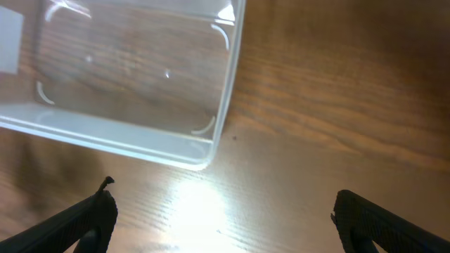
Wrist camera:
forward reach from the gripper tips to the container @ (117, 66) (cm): 25.5
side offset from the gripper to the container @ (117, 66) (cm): 15.1 to the left
